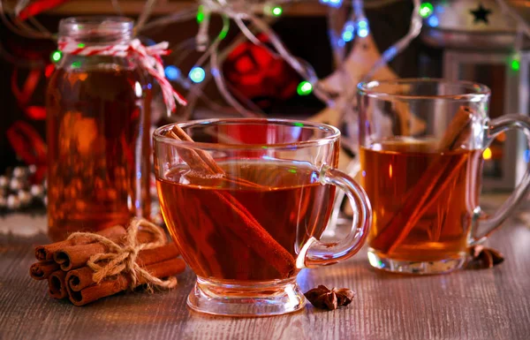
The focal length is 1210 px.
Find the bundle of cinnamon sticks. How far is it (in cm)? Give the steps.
Location: (80, 275)
Edges: (29, 273), (181, 259)
Span in pixels = √((181 - 29)² + (273 - 259)²) = 153 px
Actual span ≈ 8.3 cm
Depth = focal length × actual span / span in pixels = 1210 × 8.3 / 153 = 65.6 cm
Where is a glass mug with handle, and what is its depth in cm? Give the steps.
Location: (253, 208)
Edges: (203, 120), (304, 304)
Span in pixels = √((304 - 203)² + (304 - 120)²) = 210 px
Actual span ≈ 10.9 cm
Depth = focal length × actual span / span in pixels = 1210 × 10.9 / 210 = 62.8 cm
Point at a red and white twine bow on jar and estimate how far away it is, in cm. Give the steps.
Location: (142, 57)
Edges: (59, 41), (186, 102)
Span in pixels = √((186 - 59)² + (102 - 41)²) = 141 px
Actual span ≈ 8.7 cm
Depth = focal length × actual span / span in pixels = 1210 × 8.7 / 141 = 74.7 cm
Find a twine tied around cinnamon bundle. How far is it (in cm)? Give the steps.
Location: (126, 256)
Edges: (68, 238), (176, 278)
Span in pixels = √((176 - 68)² + (278 - 238)²) = 115 px
Actual span ≈ 6.3 cm
Depth = focal length × actual span / span in pixels = 1210 × 6.3 / 115 = 66.3 cm
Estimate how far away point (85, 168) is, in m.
0.761
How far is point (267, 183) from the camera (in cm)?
62.5
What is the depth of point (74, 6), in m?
0.949
